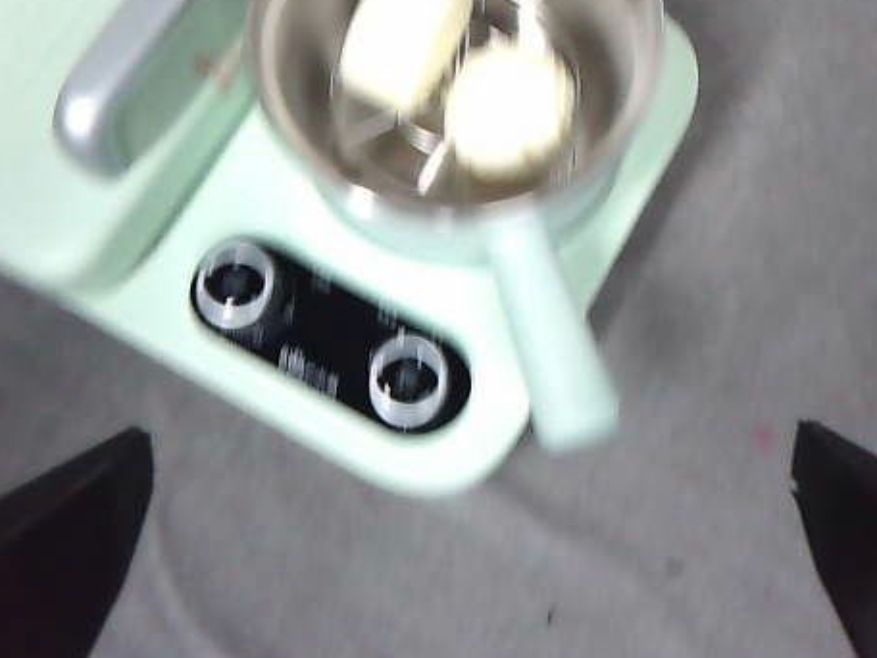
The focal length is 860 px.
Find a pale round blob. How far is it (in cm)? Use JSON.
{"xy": [514, 95], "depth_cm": 33.8}
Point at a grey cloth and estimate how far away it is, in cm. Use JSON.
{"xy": [847, 258], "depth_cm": 44.1}
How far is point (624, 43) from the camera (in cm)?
33.1
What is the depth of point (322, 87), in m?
0.349
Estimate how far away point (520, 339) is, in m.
0.320
